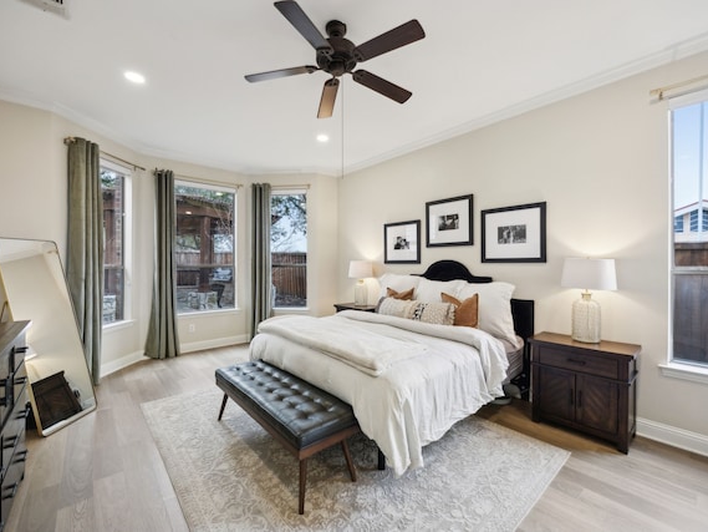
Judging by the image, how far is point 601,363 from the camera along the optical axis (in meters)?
2.36

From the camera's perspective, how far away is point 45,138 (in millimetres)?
3050

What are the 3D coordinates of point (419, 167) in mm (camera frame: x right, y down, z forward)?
(844, -1262, 4146)

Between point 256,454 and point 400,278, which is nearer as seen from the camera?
point 256,454

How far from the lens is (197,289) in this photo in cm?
487

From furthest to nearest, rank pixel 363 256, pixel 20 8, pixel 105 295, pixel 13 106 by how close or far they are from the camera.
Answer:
pixel 363 256 > pixel 105 295 > pixel 13 106 > pixel 20 8

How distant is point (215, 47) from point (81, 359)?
2975 millimetres

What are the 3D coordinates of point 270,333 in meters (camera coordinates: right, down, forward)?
(-0.75, 0.60, 2.89)

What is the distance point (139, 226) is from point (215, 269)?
1.18 meters

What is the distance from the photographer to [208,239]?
195 inches

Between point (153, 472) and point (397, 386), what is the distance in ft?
5.53

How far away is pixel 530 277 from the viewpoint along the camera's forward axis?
3.11 metres

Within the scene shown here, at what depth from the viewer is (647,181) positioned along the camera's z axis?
2.47m

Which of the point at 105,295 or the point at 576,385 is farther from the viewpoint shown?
the point at 105,295

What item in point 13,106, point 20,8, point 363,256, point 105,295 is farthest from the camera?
point 363,256

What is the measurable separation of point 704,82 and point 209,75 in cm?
362

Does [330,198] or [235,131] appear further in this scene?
[330,198]

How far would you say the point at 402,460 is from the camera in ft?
5.93

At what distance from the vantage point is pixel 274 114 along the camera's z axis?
3288 millimetres

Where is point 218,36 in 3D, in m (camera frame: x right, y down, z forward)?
(-0.91, -1.53, 2.15)

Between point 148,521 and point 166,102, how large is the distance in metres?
3.27

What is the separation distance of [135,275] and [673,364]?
558 cm

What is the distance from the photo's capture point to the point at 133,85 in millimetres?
2742
